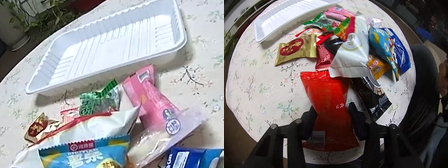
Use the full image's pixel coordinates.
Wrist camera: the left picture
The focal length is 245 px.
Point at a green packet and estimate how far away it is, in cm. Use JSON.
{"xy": [98, 101], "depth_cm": 31.5}
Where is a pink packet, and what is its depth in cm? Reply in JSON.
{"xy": [154, 99], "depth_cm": 26.5}
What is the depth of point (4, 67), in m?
2.165
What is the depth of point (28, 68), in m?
0.538
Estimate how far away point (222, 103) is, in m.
0.249
